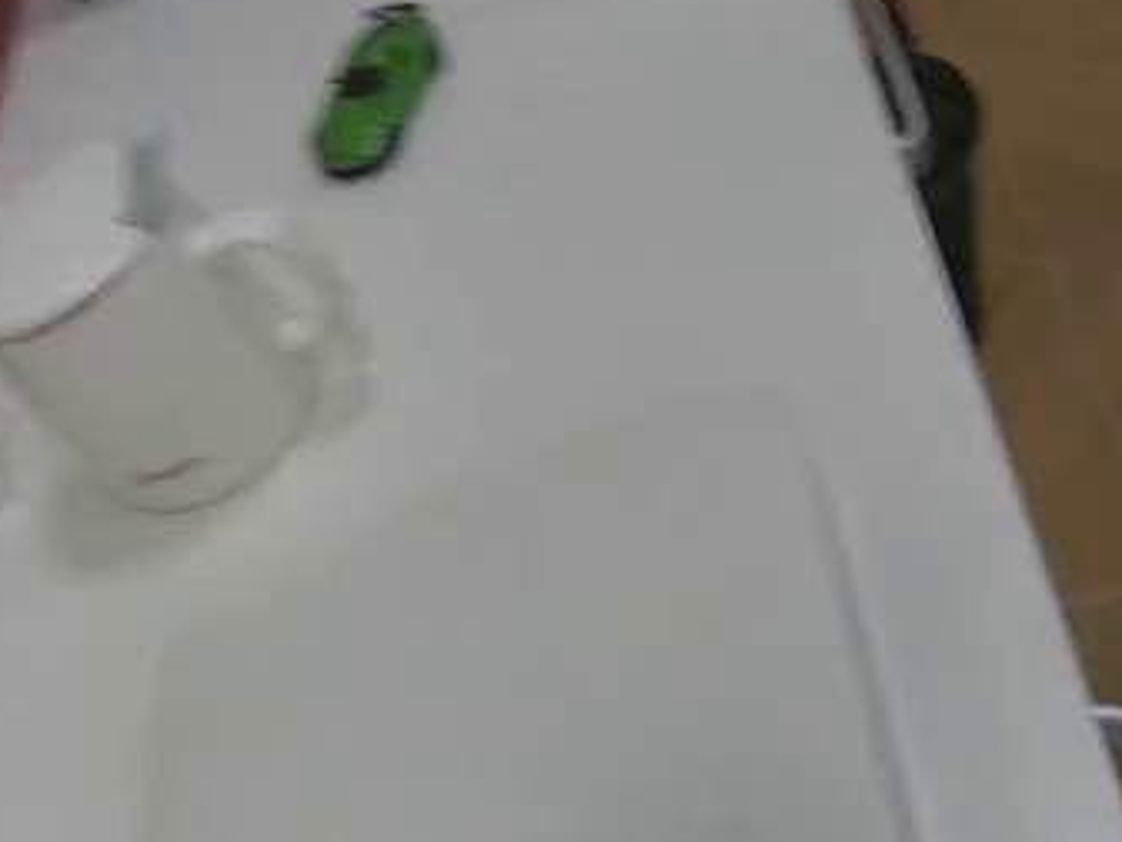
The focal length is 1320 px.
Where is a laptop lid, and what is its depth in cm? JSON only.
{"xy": [502, 693], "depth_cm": 37.2}
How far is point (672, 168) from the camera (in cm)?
47.4
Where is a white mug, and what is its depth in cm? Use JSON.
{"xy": [145, 359], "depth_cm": 41.0}
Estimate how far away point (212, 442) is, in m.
0.44
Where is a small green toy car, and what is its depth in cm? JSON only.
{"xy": [368, 78], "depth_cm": 53.9}
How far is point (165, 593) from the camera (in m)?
0.45
